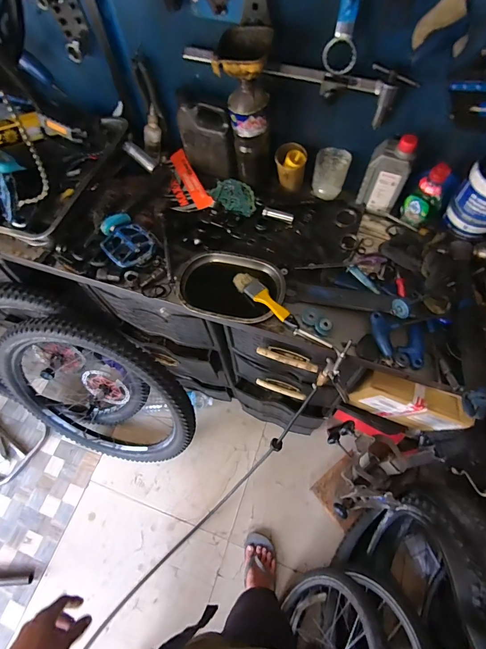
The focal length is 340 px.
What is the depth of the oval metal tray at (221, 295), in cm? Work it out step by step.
Edge pixels: (177, 277), (284, 297)
Physical size parallel to the image plane ≈ 22.6 cm
Size in the image = √((284 − 177)² + (297 − 277)²) = 109 px
Distance = focal length × physical size ÷ size in the image = 340 × 22.6 ÷ 109 = 70.5 cm
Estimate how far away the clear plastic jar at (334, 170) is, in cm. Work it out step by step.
Edge pixels: (337, 148), (320, 199)
Physical size parallel to the image plane ≈ 12.4 cm
Size in the image = √((337 − 320)² + (199 − 148)²) = 54 px
Distance = focal length × physical size ÷ size in the image = 340 × 12.4 ÷ 54 = 78.1 cm
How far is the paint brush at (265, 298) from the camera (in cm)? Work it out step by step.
Edge pixels: (233, 278), (299, 325)
Physical size parallel to the image plane ≈ 16.1 cm
Size in the image = √((299 − 233)² + (325 − 278)²) = 81 px
Distance = focal length × physical size ÷ size in the image = 340 × 16.1 ÷ 81 = 67.6 cm
